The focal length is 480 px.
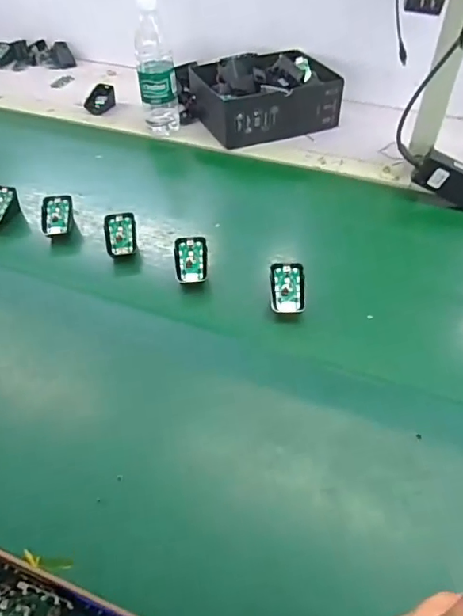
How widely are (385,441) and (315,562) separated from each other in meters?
0.135

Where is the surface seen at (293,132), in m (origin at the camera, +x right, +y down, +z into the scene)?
(0.117, -0.331, 0.900)

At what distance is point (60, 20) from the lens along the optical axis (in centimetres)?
116.0

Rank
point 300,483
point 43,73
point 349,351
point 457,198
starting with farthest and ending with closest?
point 43,73 > point 349,351 > point 457,198 > point 300,483

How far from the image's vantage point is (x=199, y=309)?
66.9 centimetres

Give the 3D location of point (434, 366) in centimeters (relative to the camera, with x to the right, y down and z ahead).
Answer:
(33.6, 9.6, 78.9)

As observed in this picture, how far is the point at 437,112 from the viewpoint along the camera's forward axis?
706 mm

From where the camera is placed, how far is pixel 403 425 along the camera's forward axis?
1.634 ft

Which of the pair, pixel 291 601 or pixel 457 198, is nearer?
pixel 291 601

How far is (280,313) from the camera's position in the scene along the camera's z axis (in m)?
0.601

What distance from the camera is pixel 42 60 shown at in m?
1.174

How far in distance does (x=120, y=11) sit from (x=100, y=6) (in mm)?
55

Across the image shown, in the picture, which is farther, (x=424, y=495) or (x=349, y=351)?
(x=349, y=351)

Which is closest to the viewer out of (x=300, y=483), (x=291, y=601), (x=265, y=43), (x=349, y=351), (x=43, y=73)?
(x=291, y=601)

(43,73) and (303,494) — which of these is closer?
(303,494)

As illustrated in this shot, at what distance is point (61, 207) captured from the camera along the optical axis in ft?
2.383

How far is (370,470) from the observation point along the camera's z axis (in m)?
0.473

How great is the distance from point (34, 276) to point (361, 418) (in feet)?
1.611

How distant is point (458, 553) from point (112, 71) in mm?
1161

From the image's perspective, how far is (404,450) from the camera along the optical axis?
480 mm

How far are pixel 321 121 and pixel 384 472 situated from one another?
0.682 meters

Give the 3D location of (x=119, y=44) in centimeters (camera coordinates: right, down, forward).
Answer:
(-26.6, -62.4, 113.1)

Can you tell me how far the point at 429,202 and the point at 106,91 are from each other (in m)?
0.684
